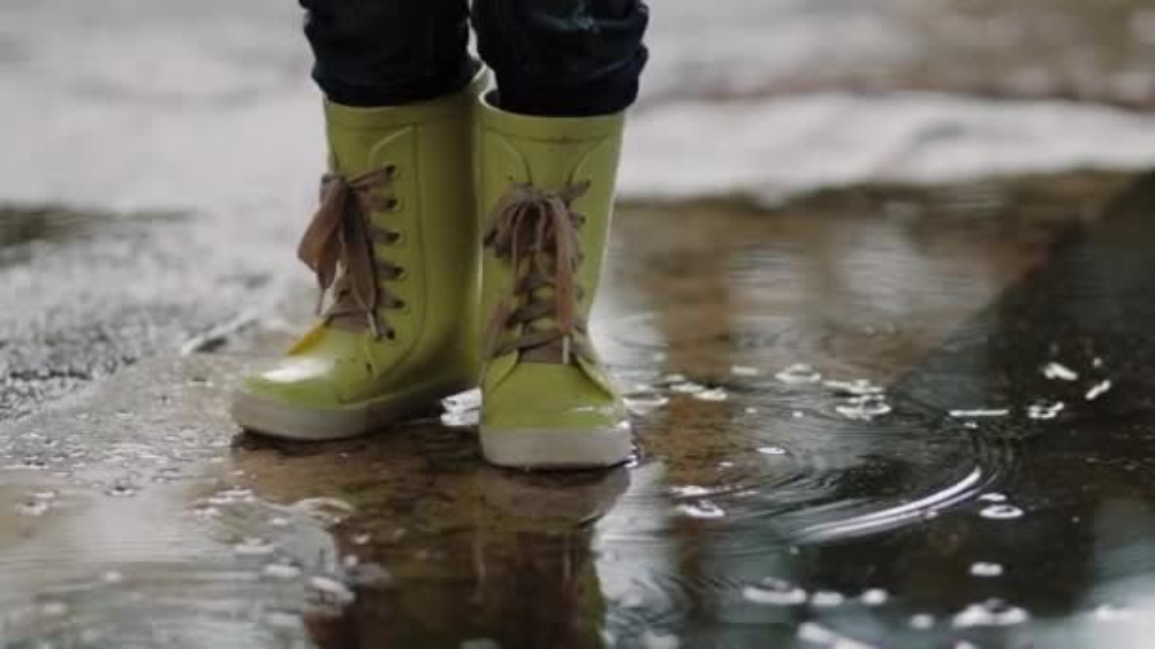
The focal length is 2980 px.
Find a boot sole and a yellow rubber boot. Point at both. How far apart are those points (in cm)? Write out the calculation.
Boot sole: pixel (337, 418), depth ≈ 185.7 cm
Yellow rubber boot: pixel (548, 291), depth ≈ 183.5 cm
Gap in the image plane ≈ 15.4 cm
Depth gap = 185.7 - 183.5 = 2.2 cm
Total distance = √(gap in the image plane² + depth gap²) = √(15.4² + 2.2²) = 15.6 cm
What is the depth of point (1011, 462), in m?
1.814
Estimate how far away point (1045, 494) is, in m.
1.753
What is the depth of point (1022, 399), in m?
1.952
